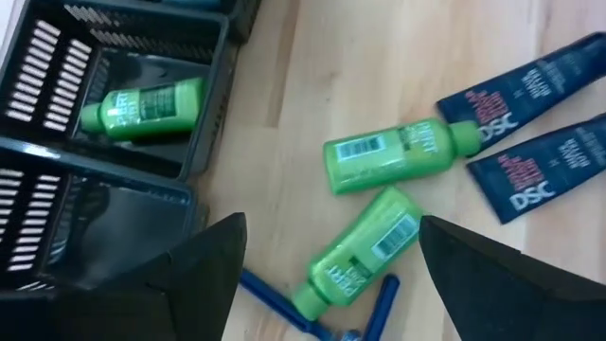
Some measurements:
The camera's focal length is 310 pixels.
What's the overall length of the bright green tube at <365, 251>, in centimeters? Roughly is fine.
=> 10
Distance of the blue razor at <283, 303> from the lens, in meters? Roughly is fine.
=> 0.21
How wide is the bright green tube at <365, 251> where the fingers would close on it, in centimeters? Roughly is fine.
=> 3
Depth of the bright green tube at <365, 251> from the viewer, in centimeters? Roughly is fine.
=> 19
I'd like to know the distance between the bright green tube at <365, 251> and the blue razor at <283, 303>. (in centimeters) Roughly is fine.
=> 7
